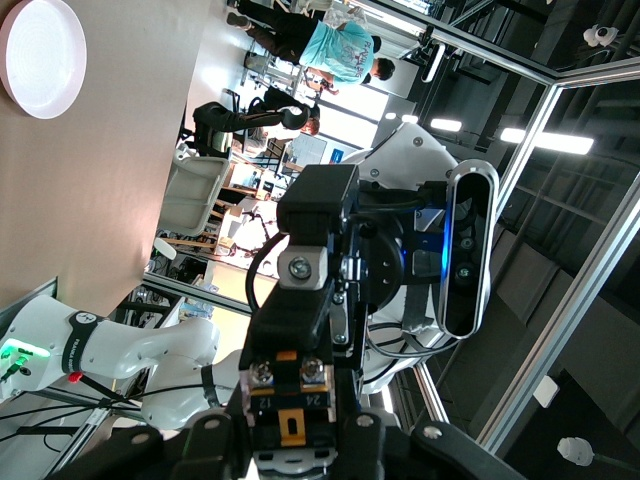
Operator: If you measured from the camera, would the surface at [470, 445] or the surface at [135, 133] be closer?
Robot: the surface at [470, 445]
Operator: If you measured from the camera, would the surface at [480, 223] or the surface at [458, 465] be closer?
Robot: the surface at [458, 465]
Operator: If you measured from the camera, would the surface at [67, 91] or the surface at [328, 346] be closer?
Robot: the surface at [328, 346]
